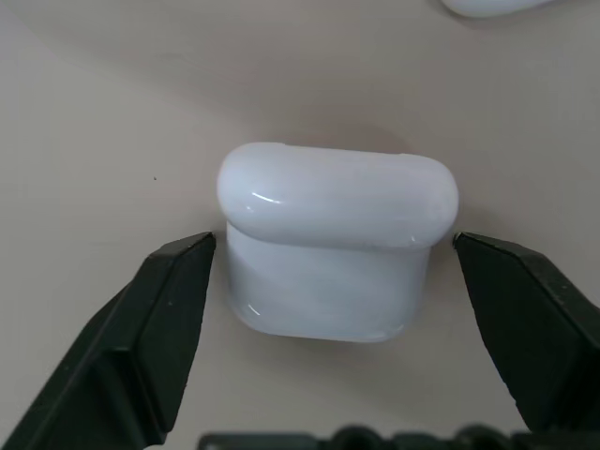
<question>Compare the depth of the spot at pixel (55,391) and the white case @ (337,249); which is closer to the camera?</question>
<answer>The spot at pixel (55,391)</answer>
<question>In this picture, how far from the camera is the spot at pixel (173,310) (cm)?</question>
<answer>7.0 centimeters</answer>
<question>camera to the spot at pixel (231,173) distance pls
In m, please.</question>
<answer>0.076 meters</answer>
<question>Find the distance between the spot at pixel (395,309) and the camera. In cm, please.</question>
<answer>9.0 centimeters</answer>
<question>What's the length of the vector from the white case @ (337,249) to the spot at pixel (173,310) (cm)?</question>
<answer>3.7 centimeters</answer>
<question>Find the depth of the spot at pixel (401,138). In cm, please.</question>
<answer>9.1 centimeters</answer>
